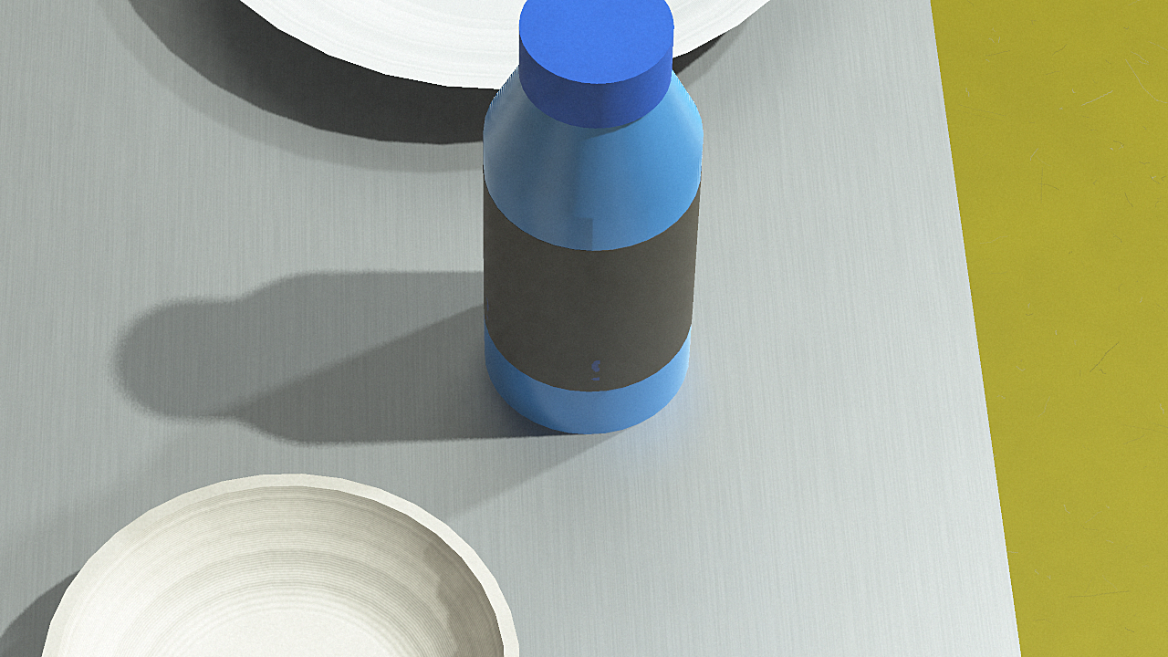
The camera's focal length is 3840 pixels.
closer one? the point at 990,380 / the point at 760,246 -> point at 760,246
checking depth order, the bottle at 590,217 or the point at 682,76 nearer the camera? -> bottle at 590,217
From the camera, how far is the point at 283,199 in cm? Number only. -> 84.8
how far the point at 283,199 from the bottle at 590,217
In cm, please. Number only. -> 11.6
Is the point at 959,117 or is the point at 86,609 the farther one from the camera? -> point at 959,117
